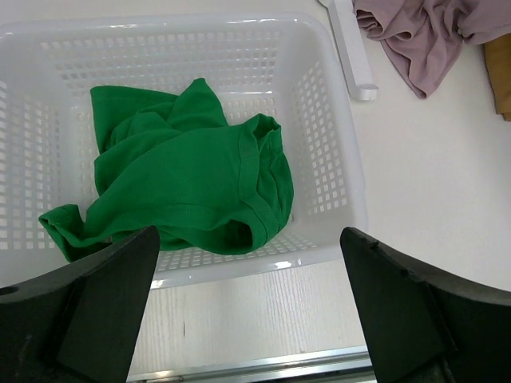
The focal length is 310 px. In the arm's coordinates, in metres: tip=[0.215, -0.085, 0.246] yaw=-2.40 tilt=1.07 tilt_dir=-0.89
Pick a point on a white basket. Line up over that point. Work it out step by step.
White basket: pixel (268, 64)
Where the gripper would land: (235, 246)
Gap right in the image ≈ 0.038 m
Gap up in the image ≈ 0.223 m
Image right, in the arm's axes = (cos(yaw), sin(yaw)) = (cos(-2.40), sin(-2.40)) = (-0.737, -0.675)
Image up, in the arm's axes = (-sin(yaw), cos(yaw)) = (0.675, -0.737)
Move = gap right * image right + gap up * image up = 0.038 * (-0.737, -0.675) + 0.223 * (0.675, -0.737) = (0.123, -0.190) m
Goal = tip + move = (0.215, -0.085) + (0.123, -0.190) = (0.338, -0.275) m
Length of the move = sqrt(0.123^2 + (-0.190)^2) = 0.226 m
Already lined up (within 0.02 m)? 0.226 >= 0.02, so no
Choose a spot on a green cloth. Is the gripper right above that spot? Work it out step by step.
Green cloth: pixel (185, 173)
Where the gripper would land: (235, 246)
Gap right in the image ≈ -0.052 m
Gap up in the image ≈ 0.072 m
Image right, in the arm's axes = (cos(yaw), sin(yaw)) = (cos(-2.40), sin(-2.40)) = (-0.737, -0.675)
Image up, in the arm's axes = (-sin(yaw), cos(yaw)) = (0.675, -0.737)
Move = gap right * image right + gap up * image up = -0.052 * (-0.737, -0.675) + 0.072 * (0.675, -0.737) = (0.087, -0.018) m
Goal = tip + move = (0.215, -0.085) + (0.087, -0.018) = (0.302, -0.103) m
Length of the move = sqrt(0.087^2 + (-0.018)^2) = 0.089 m
Lined up (within 0.02 m)? 0.089 >= 0.02, so no
